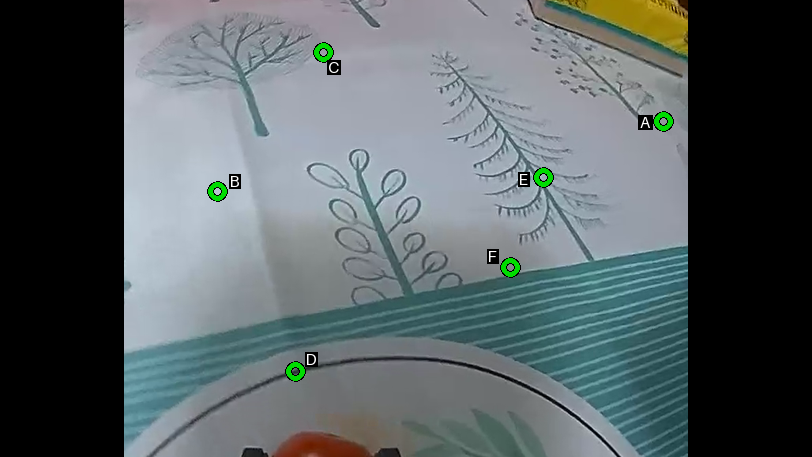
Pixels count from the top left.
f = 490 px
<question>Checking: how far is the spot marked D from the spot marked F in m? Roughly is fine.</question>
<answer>0.09</answer>
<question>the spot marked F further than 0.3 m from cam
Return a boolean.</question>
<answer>false</answer>
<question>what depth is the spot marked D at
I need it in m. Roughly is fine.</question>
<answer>0.13</answer>
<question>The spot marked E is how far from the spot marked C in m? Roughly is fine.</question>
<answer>0.13</answer>
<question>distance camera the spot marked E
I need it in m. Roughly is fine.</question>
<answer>0.21</answer>
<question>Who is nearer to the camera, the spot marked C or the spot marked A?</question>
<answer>spot marked C</answer>
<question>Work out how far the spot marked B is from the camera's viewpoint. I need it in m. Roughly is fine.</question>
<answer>0.17</answer>
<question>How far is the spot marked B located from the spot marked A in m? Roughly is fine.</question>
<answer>0.28</answer>
